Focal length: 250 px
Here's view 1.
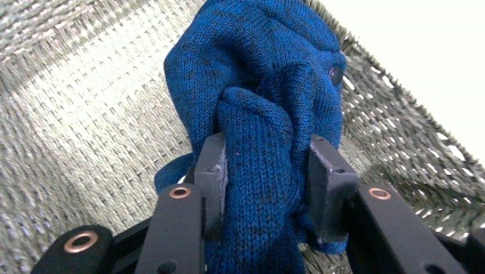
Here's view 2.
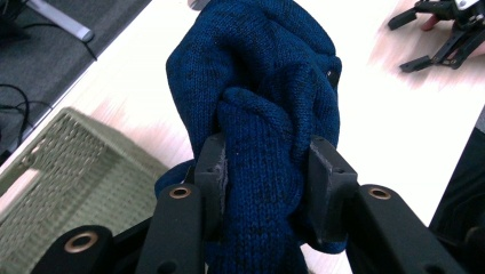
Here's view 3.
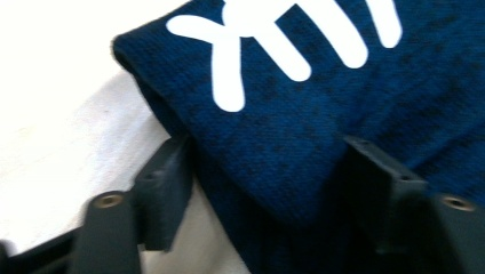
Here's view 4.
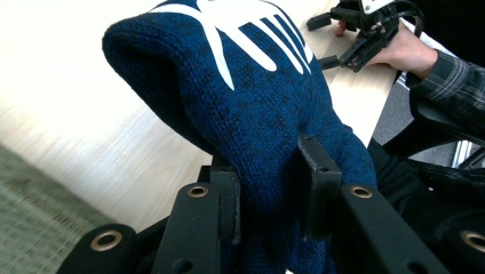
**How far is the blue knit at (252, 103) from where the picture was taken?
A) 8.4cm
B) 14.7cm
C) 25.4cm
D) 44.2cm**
A) 8.4cm

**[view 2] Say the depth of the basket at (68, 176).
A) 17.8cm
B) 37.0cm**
B) 37.0cm

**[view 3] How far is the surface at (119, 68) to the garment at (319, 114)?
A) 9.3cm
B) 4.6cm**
A) 9.3cm

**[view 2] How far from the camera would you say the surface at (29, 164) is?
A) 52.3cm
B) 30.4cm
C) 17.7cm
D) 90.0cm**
B) 30.4cm

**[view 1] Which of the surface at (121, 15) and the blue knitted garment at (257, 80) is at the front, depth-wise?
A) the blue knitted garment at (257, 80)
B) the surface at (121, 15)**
A) the blue knitted garment at (257, 80)

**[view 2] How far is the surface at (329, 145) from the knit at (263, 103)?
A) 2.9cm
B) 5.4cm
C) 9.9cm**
A) 2.9cm

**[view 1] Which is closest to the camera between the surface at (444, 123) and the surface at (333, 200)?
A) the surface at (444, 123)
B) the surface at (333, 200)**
B) the surface at (333, 200)

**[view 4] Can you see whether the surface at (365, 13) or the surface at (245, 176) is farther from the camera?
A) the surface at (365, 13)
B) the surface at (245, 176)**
A) the surface at (365, 13)

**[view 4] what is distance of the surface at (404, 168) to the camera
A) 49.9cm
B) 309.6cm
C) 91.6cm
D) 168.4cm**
A) 49.9cm

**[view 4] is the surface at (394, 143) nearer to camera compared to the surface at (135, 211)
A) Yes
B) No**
B) No

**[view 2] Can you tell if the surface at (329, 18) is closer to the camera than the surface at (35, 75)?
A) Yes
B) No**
A) Yes

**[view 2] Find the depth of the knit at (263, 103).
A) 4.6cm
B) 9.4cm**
B) 9.4cm

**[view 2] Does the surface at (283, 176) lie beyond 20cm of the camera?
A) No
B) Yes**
A) No

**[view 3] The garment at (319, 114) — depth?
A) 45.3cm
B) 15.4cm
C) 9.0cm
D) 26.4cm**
C) 9.0cm

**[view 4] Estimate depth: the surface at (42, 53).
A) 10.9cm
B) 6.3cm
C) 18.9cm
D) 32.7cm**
D) 32.7cm

